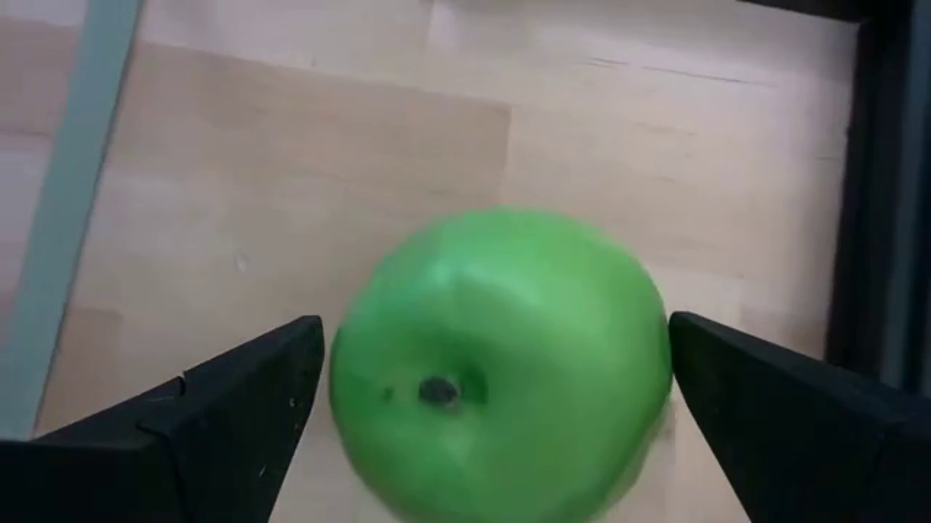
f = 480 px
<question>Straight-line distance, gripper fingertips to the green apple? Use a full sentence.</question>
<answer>The separation between the fingertips and the green apple measures 2.5 centimeters.</answer>
